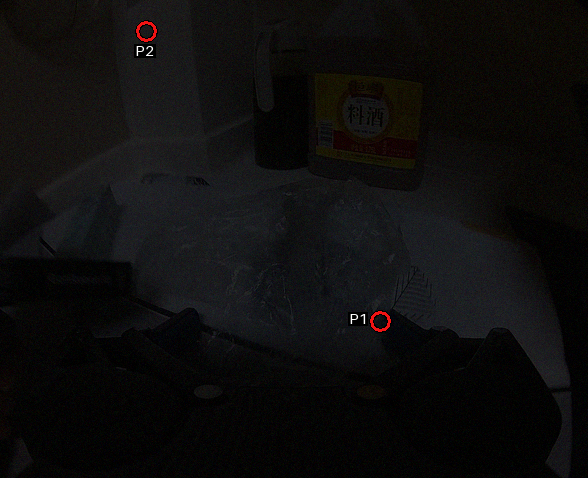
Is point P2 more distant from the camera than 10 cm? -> yes
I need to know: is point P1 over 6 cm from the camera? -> yes
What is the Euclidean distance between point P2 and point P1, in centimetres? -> 40.4 cm
